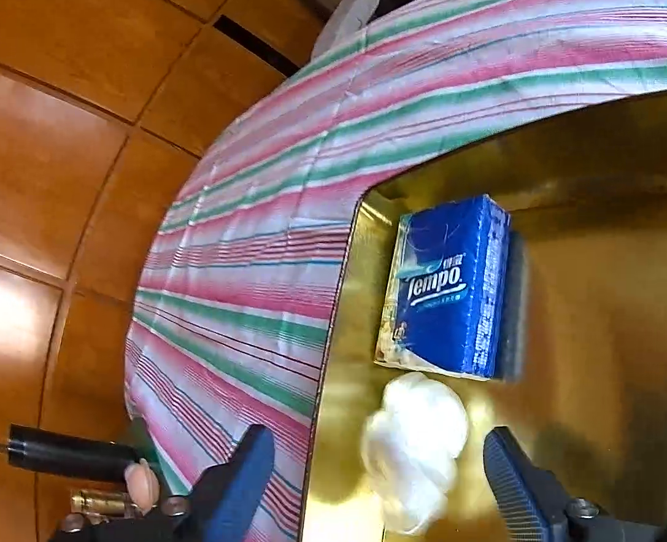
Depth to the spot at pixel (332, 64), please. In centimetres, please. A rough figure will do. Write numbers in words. Forty centimetres.
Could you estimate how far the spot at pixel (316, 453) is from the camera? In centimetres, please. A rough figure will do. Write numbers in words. Fourteen centimetres.
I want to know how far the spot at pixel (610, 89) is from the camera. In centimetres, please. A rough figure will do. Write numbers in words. Fifteen centimetres.
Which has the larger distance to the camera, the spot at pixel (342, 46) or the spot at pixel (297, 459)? The spot at pixel (342, 46).
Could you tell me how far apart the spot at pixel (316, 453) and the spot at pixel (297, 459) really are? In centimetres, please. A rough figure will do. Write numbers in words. Nine centimetres.
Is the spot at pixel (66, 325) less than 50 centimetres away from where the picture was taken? No.
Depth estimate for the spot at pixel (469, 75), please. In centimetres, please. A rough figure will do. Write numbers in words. Twenty-three centimetres.
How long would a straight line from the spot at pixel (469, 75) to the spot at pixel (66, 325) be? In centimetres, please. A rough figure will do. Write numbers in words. Eighty-two centimetres.
